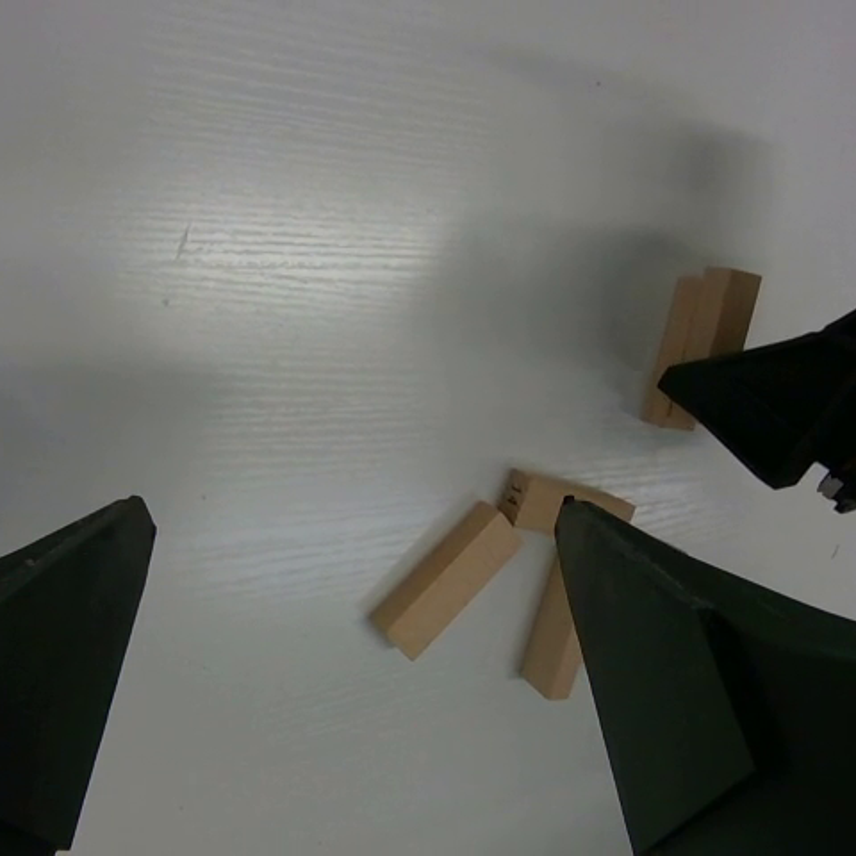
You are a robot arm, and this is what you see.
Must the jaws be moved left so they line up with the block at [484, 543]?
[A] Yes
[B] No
B
